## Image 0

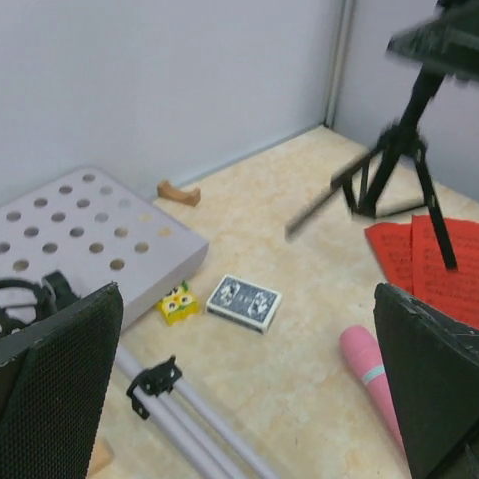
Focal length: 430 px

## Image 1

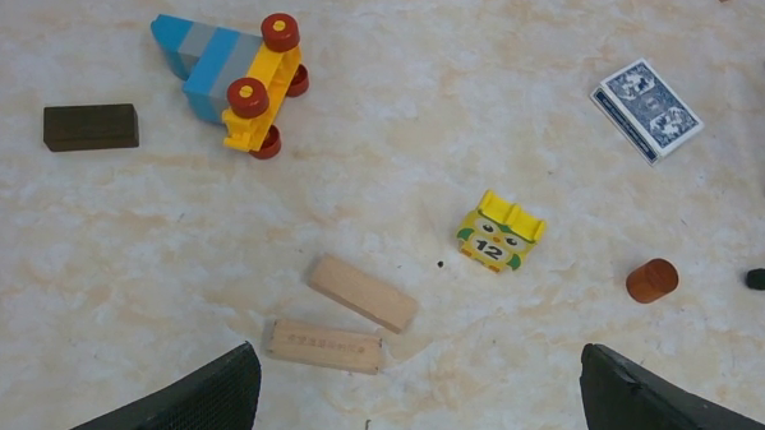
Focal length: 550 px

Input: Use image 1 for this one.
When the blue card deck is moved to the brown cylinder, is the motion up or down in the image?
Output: down
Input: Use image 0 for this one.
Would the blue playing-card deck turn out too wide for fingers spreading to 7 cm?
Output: yes
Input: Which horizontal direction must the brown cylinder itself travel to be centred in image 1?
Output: left
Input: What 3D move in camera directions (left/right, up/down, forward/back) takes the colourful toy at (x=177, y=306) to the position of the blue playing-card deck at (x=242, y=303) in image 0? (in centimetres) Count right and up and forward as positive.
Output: [+8.8, +0.3, +0.7]
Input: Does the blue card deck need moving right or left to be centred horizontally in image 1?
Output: left
